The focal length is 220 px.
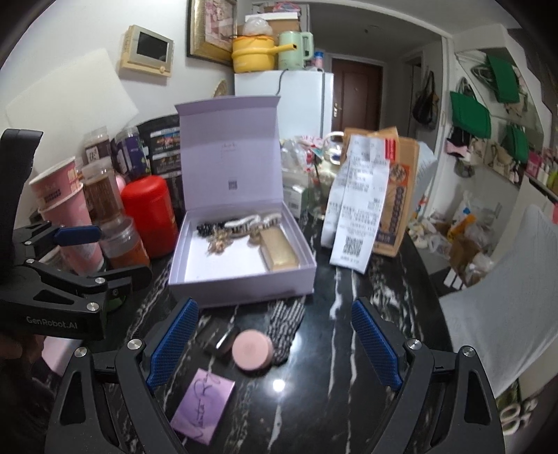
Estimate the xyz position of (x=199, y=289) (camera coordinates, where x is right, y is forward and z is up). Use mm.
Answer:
(-109, 293, -74)

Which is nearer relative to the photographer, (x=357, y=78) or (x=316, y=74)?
(x=316, y=74)

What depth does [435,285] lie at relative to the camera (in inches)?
43.08

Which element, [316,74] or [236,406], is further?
[316,74]

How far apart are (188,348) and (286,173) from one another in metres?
0.435

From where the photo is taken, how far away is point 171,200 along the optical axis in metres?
0.455

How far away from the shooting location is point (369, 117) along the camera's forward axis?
3.117 metres

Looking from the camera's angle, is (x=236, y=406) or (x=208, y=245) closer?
(x=236, y=406)

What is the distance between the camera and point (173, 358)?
0.079 metres

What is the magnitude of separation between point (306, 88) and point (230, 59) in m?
0.460

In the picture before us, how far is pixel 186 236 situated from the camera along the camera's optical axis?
1.378 ft

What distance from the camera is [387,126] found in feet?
9.433

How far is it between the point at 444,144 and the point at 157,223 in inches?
82.18

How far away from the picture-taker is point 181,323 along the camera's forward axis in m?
0.091

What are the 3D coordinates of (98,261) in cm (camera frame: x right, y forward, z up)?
(-28.4, 25.8, -3.7)

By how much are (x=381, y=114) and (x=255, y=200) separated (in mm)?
3721

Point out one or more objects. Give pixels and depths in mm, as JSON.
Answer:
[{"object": "table", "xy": [279, 385], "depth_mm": 220}]

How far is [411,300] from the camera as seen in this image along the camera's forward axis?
0.317 meters
